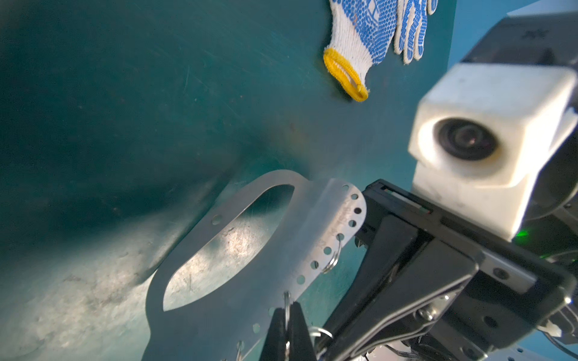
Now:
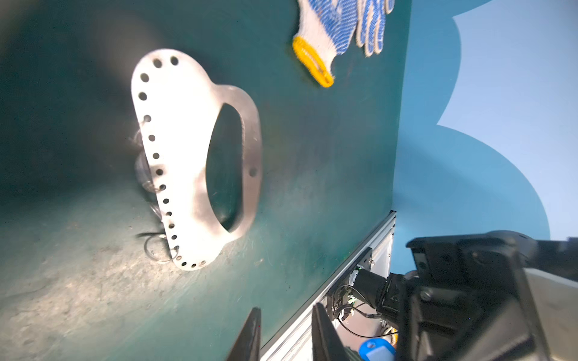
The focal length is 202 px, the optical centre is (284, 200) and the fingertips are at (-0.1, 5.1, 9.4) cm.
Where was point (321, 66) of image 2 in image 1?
[354, 79]
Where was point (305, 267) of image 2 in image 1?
[330, 300]
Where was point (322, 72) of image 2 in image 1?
[356, 86]
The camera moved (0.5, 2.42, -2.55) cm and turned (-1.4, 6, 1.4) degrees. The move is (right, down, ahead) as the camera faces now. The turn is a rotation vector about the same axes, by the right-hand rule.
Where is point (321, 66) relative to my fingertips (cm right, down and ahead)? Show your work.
In image 1: (354, 79)
Lens distortion: small
With the camera's turn undone = (354, 79) rotated by (1.4, -6, -1.4) degrees = (329, 74)
Parallax in x = 329 - 321 = 8 px, too small to triangulate
Depth ≈ 23.7 cm
Right of the camera ≈ 4.3 cm
Down from the camera ≈ -14.8 cm
From the fingertips = (right, down, depth) - fingertips = (4.3, -14.8, 23.7) - (-0.1, 5.1, 9.4) = (4.4, -19.9, 14.3) cm
Between the fingers? no
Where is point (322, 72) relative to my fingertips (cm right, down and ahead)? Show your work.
In image 1: (356, 86)
Lens distortion: small, but non-square pixels can throw off triangulation
Depth ≈ 24.6 cm
Right of the camera ≈ 4.7 cm
Down from the camera ≈ -14.7 cm
From the fingertips = (right, down, depth) - fingertips = (4.7, -14.7, 24.6) - (-0.1, 5.1, 9.4) = (4.8, -19.8, 15.2) cm
Between the fingers? no
